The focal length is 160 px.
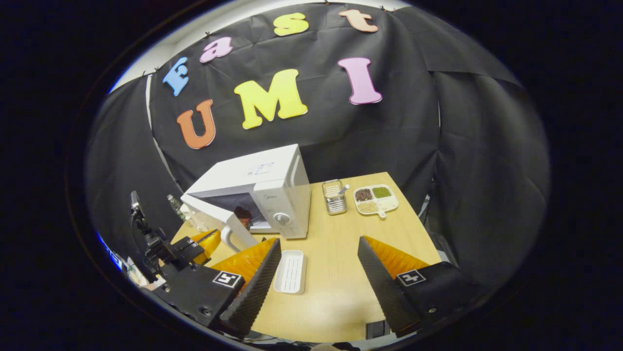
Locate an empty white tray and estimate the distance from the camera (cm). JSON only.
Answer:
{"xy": [290, 271], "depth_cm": 37.0}

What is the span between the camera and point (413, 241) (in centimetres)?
37.2

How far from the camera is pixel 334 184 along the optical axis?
2.029 ft

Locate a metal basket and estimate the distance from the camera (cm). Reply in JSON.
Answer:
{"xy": [334, 196], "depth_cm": 56.9}

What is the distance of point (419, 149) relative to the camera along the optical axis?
741mm

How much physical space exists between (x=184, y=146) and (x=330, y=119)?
0.988m

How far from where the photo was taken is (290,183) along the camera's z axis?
1.392 ft

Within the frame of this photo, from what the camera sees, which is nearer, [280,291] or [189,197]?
[280,291]

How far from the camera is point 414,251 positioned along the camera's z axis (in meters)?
0.340

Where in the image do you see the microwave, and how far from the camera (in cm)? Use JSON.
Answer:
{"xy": [272, 180], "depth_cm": 38.6}

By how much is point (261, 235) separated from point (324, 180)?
1.645 ft

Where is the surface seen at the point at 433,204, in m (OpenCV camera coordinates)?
(0.843, 0.197, 0.854)

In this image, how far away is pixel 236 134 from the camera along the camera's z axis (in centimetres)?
77.8

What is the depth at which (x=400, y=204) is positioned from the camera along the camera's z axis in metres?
0.523

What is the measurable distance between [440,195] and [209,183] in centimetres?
122.3

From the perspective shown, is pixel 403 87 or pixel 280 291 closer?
pixel 280 291

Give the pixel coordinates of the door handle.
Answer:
[227, 239]

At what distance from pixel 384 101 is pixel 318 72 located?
36.6 cm

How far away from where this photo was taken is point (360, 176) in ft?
2.570

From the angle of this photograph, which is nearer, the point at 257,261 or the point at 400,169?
the point at 257,261

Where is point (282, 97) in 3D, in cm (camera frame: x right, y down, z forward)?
(-16.3, -47.0, 68.3)
